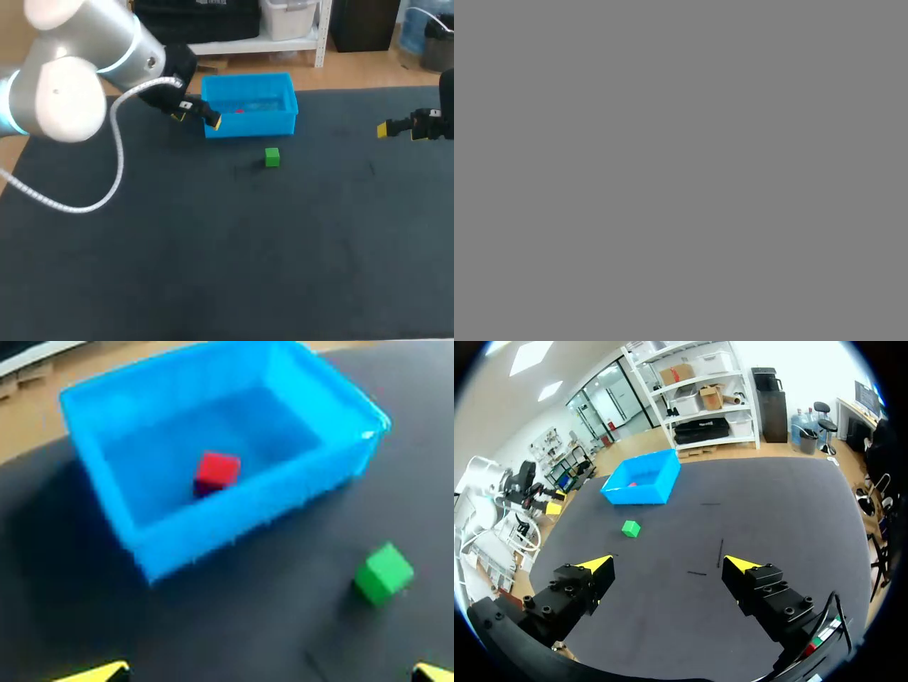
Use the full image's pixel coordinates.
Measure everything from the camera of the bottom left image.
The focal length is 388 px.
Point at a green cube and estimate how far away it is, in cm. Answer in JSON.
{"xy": [384, 572], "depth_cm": 27.2}
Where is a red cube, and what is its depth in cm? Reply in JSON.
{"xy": [216, 470], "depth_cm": 29.5}
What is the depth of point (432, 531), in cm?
33.4
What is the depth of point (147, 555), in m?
0.240
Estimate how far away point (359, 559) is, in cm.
30.8
